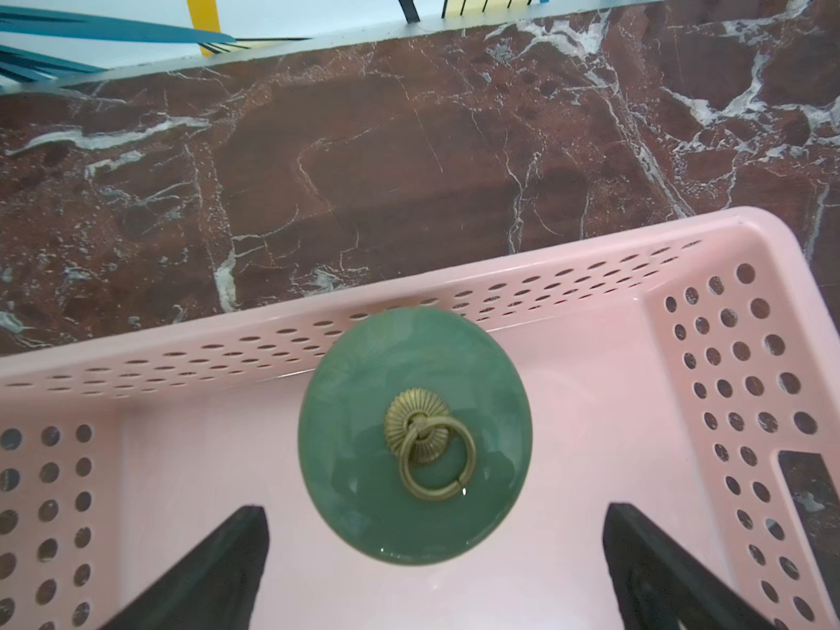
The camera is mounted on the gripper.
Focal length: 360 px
Distance from the jaw tips to the pink basket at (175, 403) along the approach axis, in cm? Round it. Number only. -> 10
Give me the side offset to the pink basket, measured from the fingertips. (in cm) Round it. Number only. Use signs: + is left. -> 14
